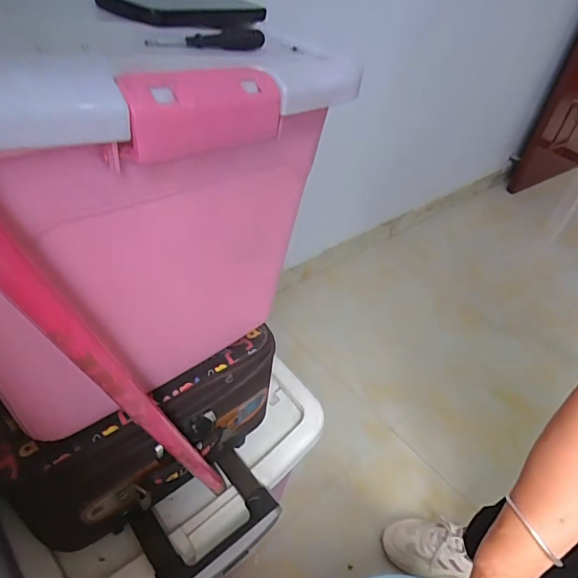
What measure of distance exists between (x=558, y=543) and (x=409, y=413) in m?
0.828

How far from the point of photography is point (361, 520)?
37.47 inches

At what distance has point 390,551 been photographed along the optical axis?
0.880 metres

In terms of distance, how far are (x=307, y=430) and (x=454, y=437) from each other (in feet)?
2.043

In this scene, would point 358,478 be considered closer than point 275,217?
No

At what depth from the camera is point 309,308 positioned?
1571 millimetres

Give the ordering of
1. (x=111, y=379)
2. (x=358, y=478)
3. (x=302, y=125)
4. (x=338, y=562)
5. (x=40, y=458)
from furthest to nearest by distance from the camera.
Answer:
(x=358, y=478)
(x=338, y=562)
(x=40, y=458)
(x=302, y=125)
(x=111, y=379)

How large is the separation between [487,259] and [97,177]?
2479 millimetres

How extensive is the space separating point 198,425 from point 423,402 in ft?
2.820

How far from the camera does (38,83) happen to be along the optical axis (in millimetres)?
199

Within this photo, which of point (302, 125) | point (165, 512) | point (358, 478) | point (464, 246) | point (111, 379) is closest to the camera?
point (111, 379)

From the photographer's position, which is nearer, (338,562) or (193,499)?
(193,499)

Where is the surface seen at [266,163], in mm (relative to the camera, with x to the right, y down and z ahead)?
(-20, -110, 364)

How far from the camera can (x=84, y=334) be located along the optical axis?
269mm

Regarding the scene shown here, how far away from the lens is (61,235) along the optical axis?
26.7 centimetres

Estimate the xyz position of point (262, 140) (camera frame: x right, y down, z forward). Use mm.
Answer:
(-21, -115, 321)

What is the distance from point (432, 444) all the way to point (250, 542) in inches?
28.03

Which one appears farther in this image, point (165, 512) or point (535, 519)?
point (165, 512)

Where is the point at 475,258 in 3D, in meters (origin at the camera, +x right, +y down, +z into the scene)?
(1.074, -0.175, 2.387)

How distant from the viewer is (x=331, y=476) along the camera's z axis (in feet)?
3.294

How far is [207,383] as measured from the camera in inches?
19.22

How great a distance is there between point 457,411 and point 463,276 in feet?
4.151

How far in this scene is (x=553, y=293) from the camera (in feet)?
7.544
